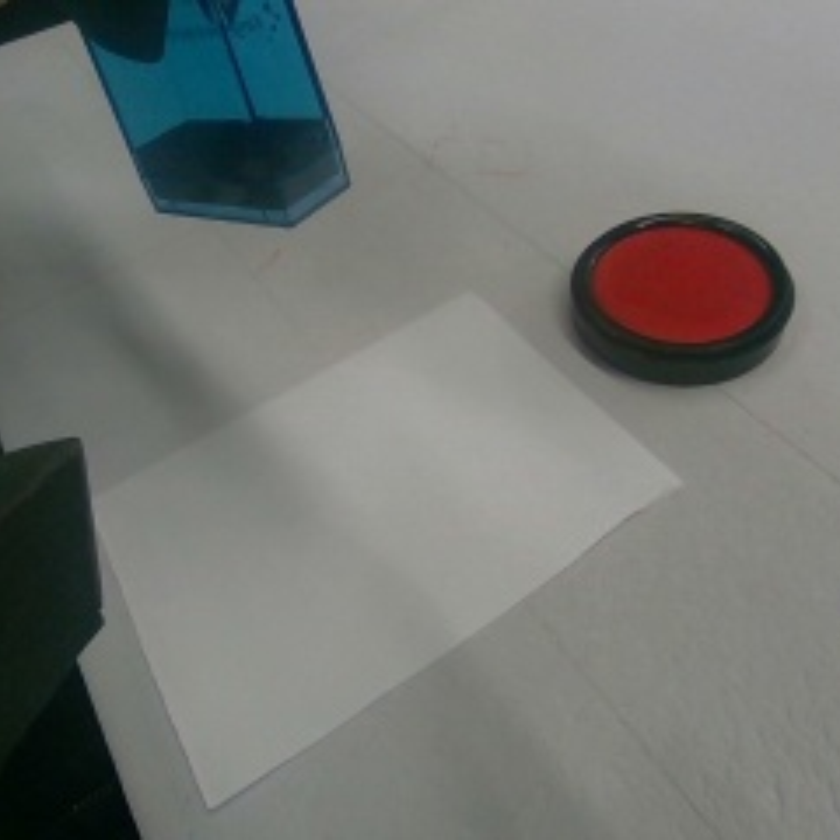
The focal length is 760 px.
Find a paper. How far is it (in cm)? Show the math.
Position in the image: (337, 533)
Opposite edges: (152, 656), (565, 380)
Apparent size = √((565 − 152)² + (656 − 380)²) = 497 px
True size ≈ 14.7 cm
Depth = focal length × true size / apparent size = 760 × 14.7 / 497 = 22.5 cm
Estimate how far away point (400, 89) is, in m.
0.365
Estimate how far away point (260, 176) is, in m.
0.156
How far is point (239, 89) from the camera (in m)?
0.148
